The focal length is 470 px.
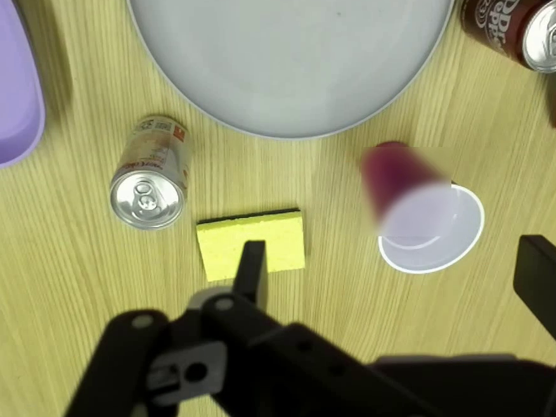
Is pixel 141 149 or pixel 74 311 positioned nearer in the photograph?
pixel 141 149

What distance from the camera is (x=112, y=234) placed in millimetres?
494

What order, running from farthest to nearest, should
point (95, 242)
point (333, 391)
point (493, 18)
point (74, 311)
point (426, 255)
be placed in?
point (74, 311) > point (95, 242) > point (426, 255) > point (493, 18) > point (333, 391)

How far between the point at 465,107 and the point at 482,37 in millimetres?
86

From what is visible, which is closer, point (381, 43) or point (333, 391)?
point (333, 391)

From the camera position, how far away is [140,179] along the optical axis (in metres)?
0.343

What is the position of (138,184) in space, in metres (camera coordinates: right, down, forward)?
(-0.101, -0.018, 0.344)

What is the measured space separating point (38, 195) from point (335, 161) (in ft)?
0.958

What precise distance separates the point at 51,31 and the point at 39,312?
31.8 cm

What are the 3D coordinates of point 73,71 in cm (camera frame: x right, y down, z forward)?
(-17.2, -11.5, 40.3)

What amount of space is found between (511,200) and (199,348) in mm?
497

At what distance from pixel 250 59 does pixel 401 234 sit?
8.11 inches

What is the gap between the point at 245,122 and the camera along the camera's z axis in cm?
43.3

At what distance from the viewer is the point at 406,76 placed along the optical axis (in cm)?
42.6

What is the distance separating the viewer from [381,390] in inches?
3.05

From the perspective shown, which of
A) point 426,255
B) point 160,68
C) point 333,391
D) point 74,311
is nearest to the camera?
point 333,391

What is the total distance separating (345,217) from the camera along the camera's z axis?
0.509 m

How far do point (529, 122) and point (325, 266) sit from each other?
0.268 m

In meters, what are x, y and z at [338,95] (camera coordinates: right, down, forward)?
(0.056, -0.105, 0.429)

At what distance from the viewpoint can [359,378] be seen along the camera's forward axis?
8.3cm

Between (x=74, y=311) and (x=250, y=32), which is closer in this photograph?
(x=250, y=32)

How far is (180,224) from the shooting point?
495 mm

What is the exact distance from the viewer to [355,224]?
51.4cm
